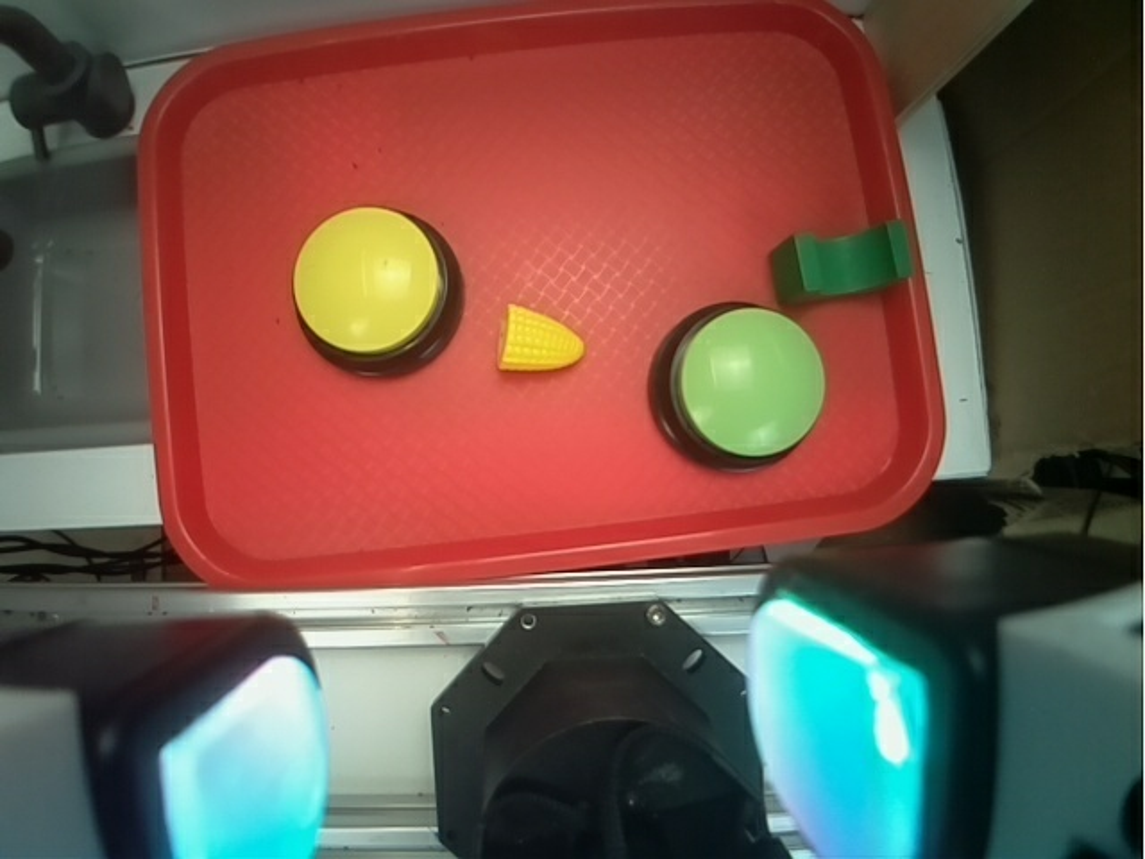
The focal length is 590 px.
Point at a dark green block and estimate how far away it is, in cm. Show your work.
Location: (839, 263)
Edges: (773, 273), (910, 253)
Size in the image = √((910 - 773)² + (273 - 253)²) = 138 px
True size ≈ 6.7 cm
Depth = focal length · true size / size in the image = 590 · 6.7 / 138 = 28.6 cm
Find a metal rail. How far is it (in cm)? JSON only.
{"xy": [539, 600], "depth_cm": 28.2}
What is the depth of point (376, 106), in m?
0.308
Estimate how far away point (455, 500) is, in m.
0.297
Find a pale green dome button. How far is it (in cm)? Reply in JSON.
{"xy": [743, 380], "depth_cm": 27.3}
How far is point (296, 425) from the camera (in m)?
0.299
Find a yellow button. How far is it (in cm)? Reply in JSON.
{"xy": [371, 289], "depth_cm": 27.1}
